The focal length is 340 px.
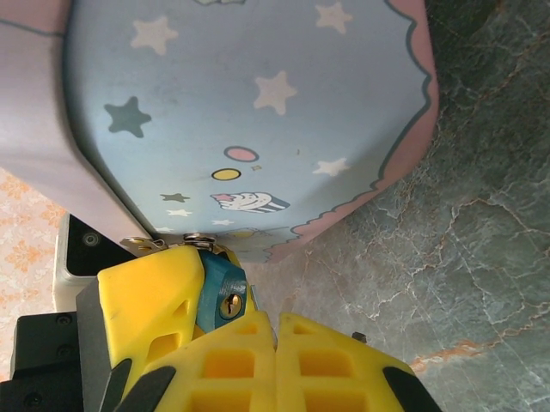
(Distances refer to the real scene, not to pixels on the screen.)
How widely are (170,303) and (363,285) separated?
10.9 centimetres

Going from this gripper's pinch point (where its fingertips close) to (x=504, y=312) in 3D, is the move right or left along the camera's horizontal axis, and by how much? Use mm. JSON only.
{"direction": "right", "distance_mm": 71}

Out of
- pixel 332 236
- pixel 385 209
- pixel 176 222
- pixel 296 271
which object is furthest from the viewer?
pixel 296 271

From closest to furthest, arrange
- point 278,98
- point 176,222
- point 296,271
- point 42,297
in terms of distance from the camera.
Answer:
point 278,98 < point 176,222 < point 296,271 < point 42,297

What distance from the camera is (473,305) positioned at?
0.378 ft

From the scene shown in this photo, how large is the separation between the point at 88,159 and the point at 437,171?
0.358 ft

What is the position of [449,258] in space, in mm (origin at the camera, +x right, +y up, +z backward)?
(62, -20, -122)

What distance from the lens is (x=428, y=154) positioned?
122 millimetres

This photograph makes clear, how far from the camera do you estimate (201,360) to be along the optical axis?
0.07 metres

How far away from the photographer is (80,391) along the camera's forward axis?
0.13 m

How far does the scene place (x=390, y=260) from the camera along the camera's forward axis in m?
0.15

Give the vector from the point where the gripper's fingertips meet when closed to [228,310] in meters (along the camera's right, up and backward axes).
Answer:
(-0.017, 0.000, -0.017)

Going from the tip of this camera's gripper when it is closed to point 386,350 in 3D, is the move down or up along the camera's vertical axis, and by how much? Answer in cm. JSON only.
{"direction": "down", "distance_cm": 3.9}

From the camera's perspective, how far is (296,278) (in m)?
0.27

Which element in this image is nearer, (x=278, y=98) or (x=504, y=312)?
(x=278, y=98)

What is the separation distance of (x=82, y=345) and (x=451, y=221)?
0.469 feet

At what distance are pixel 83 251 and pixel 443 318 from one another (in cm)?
17.0

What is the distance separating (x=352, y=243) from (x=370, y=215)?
26mm

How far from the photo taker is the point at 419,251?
13.5 centimetres

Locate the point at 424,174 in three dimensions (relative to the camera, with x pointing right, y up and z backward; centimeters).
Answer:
(5.5, 1.1, -12.6)

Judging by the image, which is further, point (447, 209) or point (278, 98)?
point (447, 209)

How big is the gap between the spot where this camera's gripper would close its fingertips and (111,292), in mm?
59

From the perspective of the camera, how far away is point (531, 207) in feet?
0.30

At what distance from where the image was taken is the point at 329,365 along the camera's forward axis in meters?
0.07

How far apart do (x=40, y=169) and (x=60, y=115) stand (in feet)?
0.06

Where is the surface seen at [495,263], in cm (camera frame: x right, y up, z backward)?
(6.8, -1.9, -10.5)

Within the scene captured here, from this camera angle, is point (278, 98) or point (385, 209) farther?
point (385, 209)
